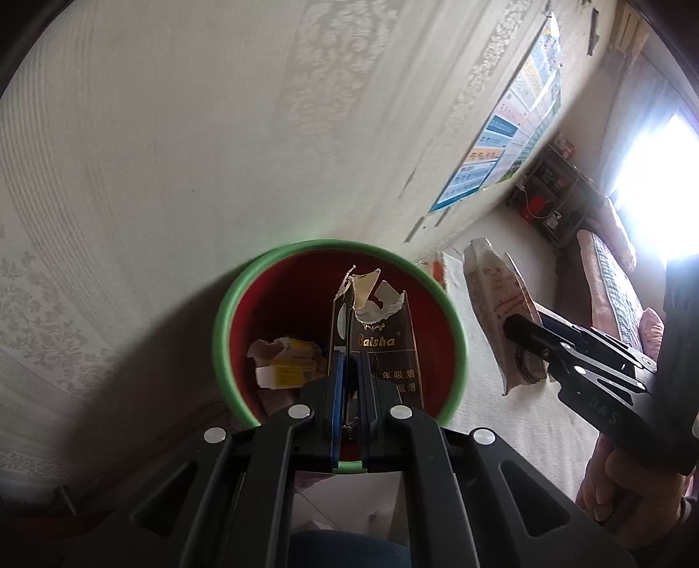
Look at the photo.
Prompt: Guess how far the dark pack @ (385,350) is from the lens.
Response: approximately 13.6cm

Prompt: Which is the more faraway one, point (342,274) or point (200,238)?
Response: point (342,274)

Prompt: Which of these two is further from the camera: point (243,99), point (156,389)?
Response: point (156,389)

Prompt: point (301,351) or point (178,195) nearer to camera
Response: point (178,195)

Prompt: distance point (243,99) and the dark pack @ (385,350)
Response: approximately 16.8cm

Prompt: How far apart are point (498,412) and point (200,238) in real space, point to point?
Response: approximately 38.0cm

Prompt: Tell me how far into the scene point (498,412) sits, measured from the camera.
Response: approximately 28.5cm

